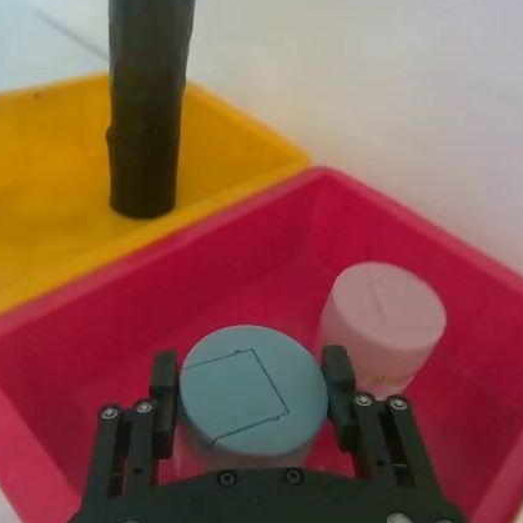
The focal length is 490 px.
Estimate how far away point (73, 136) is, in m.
0.364
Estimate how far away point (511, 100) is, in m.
0.264
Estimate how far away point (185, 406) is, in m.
0.154
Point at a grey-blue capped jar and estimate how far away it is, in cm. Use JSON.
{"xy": [245, 395], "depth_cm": 15.6}
